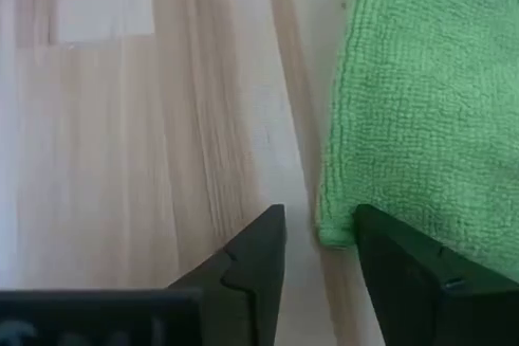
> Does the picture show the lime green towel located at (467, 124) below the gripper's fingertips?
No.
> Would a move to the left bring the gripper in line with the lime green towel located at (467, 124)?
No.
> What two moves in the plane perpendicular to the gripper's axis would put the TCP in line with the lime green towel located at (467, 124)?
44 mm right; 29 mm up.
